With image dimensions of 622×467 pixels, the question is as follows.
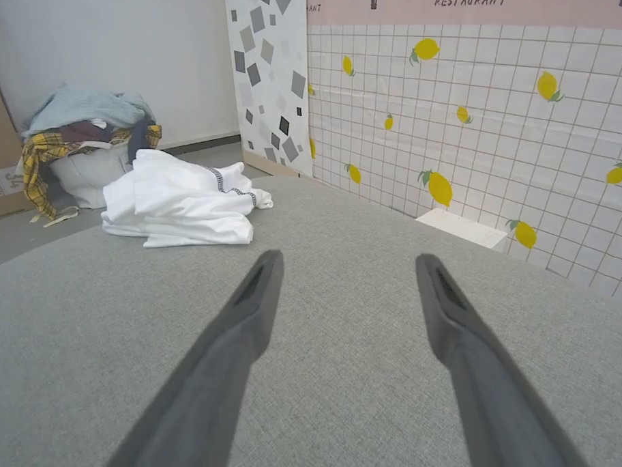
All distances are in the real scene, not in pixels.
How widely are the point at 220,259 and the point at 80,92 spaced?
1.271 m

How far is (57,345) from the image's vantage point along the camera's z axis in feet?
1.004

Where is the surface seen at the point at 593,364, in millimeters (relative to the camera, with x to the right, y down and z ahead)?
(220, 103, 240)

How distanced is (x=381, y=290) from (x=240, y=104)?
1.476 meters

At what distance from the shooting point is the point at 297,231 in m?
0.440

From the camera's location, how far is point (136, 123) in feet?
4.450

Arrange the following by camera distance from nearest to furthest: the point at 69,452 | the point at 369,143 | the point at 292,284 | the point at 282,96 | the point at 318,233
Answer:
the point at 69,452 < the point at 292,284 < the point at 318,233 < the point at 369,143 < the point at 282,96

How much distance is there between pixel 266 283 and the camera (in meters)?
0.103

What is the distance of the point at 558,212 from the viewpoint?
73.8 cm

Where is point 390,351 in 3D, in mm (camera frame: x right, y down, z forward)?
(64, 95, 265)

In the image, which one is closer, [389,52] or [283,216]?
[283,216]

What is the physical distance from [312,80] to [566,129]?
817 mm

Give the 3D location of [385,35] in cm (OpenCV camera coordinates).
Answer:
(20.9, -55.4, 91.6)

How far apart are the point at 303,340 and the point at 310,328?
0.045 feet

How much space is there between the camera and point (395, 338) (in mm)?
276

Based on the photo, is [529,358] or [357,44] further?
[357,44]

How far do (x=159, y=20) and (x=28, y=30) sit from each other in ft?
1.738

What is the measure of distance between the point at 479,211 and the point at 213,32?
165.5 centimetres

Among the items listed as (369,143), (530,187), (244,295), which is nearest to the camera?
(244,295)

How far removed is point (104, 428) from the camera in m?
0.236

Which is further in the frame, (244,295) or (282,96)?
(282,96)

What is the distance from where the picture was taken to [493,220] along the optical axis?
0.867m

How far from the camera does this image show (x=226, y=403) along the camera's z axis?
0.075 metres
